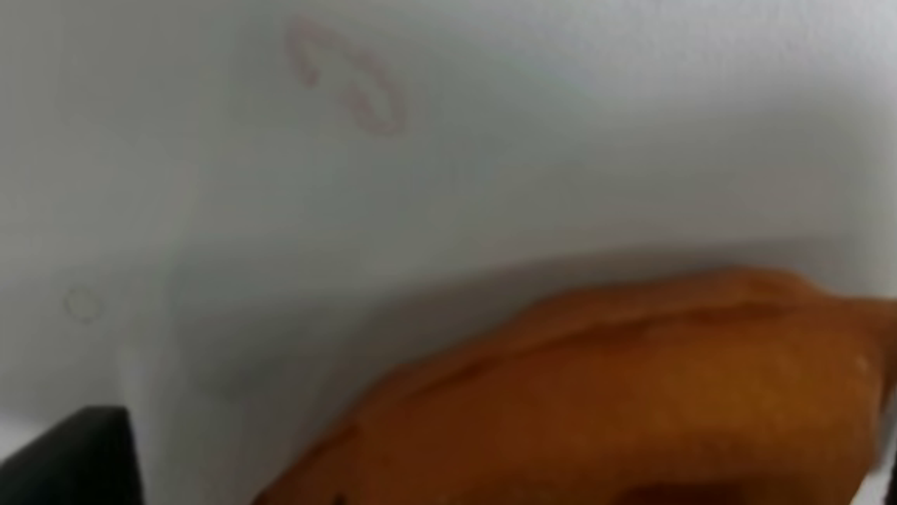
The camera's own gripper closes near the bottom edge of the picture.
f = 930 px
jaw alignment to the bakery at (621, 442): 0.8 centimetres to the right, 2.1 centimetres up
